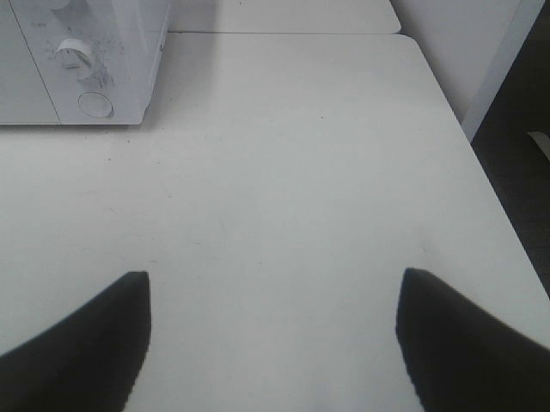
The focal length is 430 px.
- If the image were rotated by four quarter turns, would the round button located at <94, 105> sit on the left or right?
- Left.
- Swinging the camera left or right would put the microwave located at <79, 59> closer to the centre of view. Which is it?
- Left.
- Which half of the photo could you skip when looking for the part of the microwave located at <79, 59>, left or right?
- Right.
